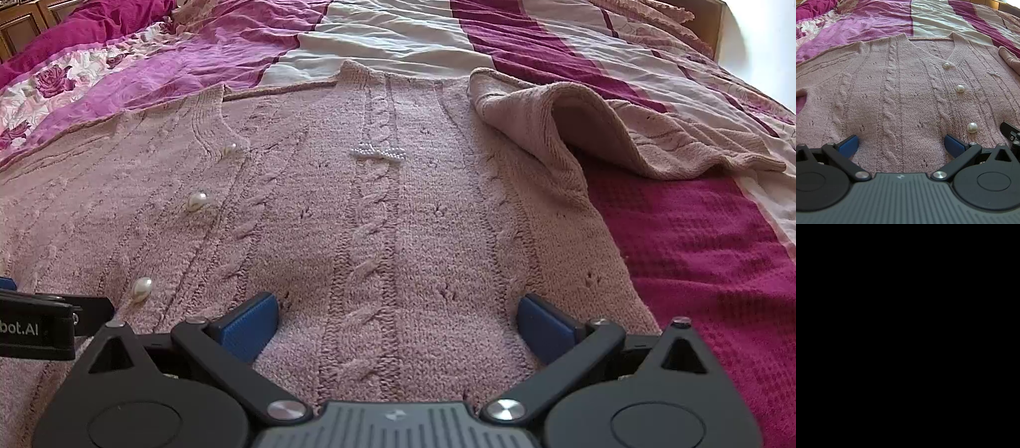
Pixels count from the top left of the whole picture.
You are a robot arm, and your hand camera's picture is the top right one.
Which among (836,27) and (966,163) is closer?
(966,163)

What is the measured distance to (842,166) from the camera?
0.062 meters

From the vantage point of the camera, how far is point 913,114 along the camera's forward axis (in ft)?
0.531

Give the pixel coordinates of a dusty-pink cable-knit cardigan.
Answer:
(899,87)

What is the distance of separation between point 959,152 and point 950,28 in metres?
0.460

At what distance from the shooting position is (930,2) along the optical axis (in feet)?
2.184

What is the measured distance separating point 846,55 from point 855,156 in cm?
24.1

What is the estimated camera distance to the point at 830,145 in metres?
0.084

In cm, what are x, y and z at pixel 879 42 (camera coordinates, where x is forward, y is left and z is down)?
(30.1, 7.2, -17.7)

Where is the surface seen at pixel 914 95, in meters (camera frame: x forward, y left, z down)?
(0.182, -0.009, -0.022)

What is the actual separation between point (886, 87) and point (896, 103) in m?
0.035

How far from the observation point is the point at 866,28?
0.396 m

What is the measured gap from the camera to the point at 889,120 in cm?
15.5

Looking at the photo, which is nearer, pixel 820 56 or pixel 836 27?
pixel 820 56

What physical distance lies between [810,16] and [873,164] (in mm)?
990

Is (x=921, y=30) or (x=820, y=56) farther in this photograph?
(x=921, y=30)

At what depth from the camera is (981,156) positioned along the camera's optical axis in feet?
0.263

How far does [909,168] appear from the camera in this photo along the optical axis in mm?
119
